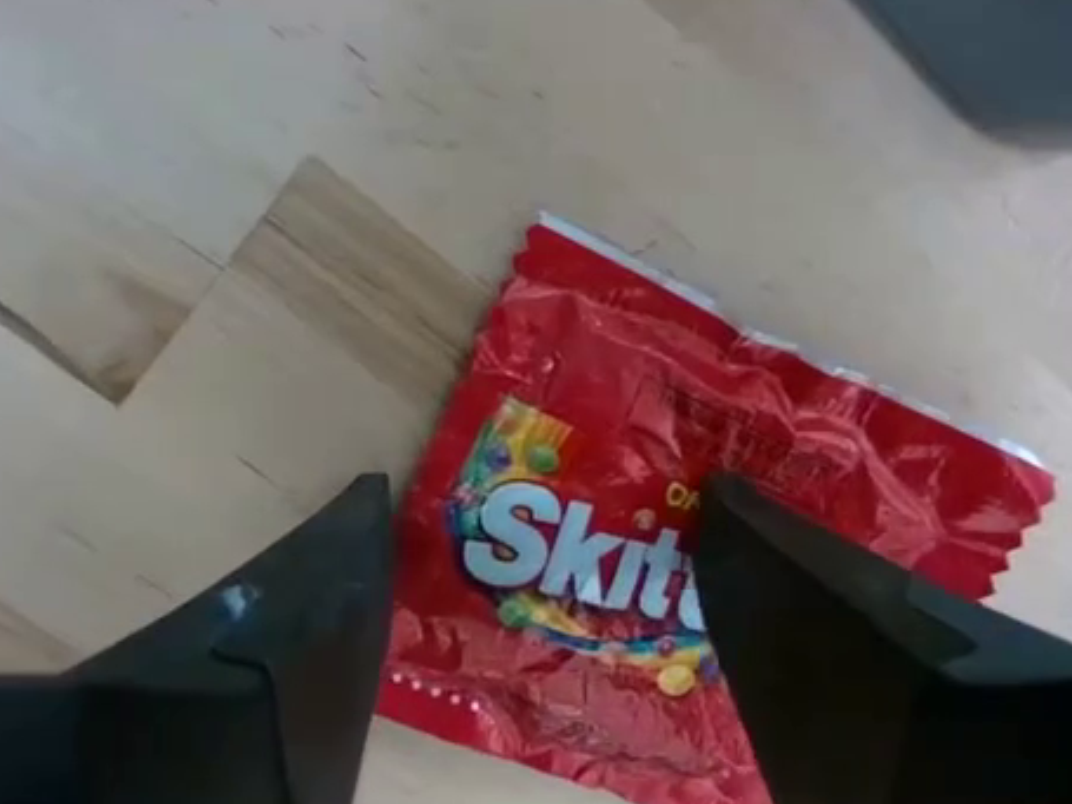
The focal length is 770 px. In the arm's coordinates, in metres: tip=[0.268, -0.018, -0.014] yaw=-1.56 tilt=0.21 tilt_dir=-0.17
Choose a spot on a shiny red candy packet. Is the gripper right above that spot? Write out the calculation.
Shiny red candy packet: pixel (620, 394)
Spot straight below the gripper: (562, 517)
Error right in the image ≈ 0.008 m
Error up in the image ≈ 0.018 m
Image right, in the arm's axes = (cos(yaw), sin(yaw)) = (cos(-1.56), sin(-1.56)) = (0.011, -1.000)
Image up, in the arm's axes = (-sin(yaw), cos(yaw)) = (1.000, 0.011)
Move = error right * image right + error up * image up = 0.008 * (0.011, -1.000) + 0.018 * (1.000, 0.011) = (0.018, -0.008) m
Target = tip + move = (0.268, -0.018) + (0.018, -0.008) = (0.286, -0.026) m
Length of the move = sqrt(0.018^2 + (-0.008)^2) = 0.01970 m
Lined up (within 0.02 m)? 0.01970 < 0.02, so yes
